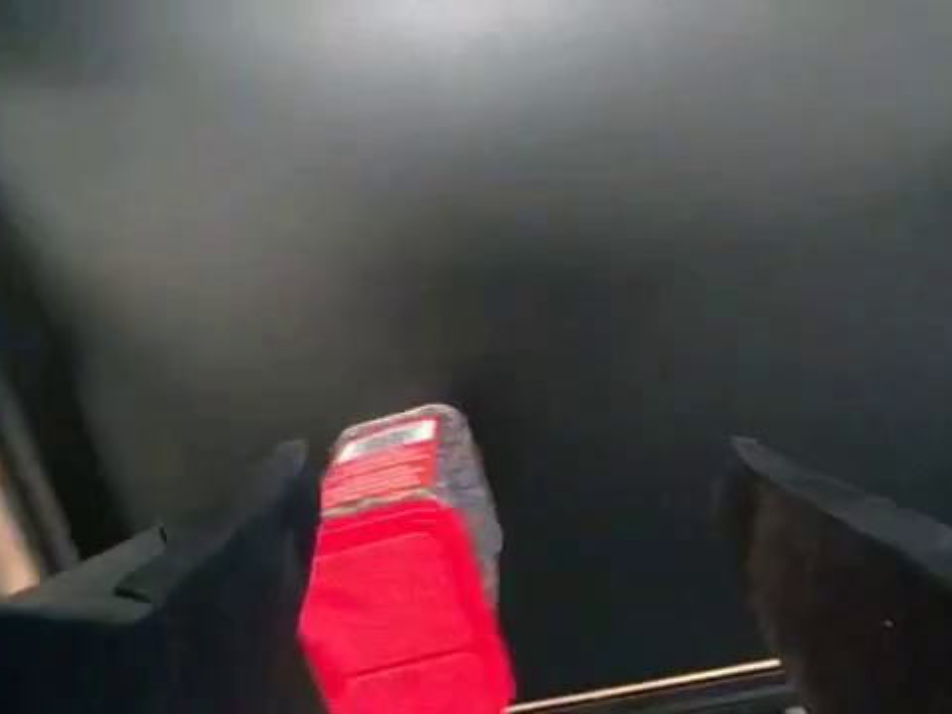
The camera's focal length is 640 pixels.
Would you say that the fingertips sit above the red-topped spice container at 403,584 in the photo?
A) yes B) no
A
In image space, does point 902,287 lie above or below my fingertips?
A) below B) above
B
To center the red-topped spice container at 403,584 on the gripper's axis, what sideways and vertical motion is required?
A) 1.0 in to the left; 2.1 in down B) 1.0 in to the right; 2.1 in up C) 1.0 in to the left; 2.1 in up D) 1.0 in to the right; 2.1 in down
A
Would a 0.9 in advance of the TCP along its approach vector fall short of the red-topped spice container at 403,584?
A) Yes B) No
A
